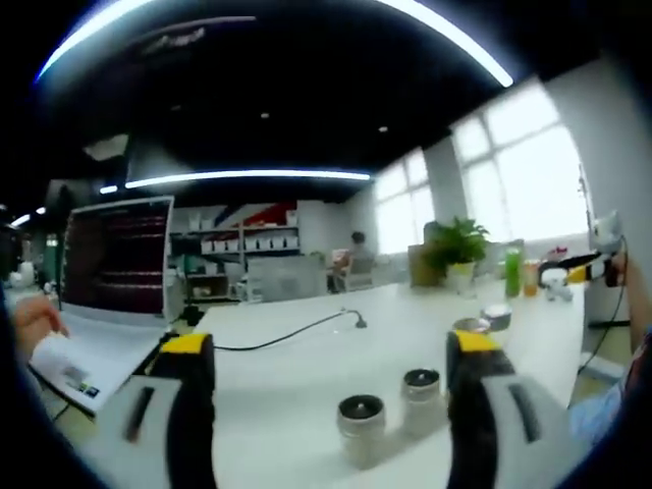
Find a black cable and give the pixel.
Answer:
(288, 336)

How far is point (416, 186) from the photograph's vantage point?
3.386 m

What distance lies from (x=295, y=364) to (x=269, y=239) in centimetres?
478.6

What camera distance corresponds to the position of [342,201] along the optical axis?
590.1 cm

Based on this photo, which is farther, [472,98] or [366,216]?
[366,216]

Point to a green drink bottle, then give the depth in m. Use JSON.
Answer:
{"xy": [512, 272], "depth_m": 0.586}

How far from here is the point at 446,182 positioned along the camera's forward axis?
2702 millimetres

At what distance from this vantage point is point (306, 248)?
207.12 inches

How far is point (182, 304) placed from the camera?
10.098 ft

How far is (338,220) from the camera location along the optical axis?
227.94 inches

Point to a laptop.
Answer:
[106,271]

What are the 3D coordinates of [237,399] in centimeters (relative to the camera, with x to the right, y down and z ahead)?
(-15.5, 26.0, 25.4)

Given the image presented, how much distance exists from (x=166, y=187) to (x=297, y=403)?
5073mm

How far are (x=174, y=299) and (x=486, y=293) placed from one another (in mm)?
3964

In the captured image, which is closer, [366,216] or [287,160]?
[287,160]

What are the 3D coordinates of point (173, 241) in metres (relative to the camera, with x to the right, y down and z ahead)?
(-2.743, -0.001, 2.951)

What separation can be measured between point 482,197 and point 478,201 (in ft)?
0.280

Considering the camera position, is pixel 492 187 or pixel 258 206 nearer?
pixel 492 187

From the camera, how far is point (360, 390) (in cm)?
28.7

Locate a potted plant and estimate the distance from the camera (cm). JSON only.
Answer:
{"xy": [455, 249], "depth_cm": 91.7}

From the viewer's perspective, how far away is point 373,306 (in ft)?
2.882
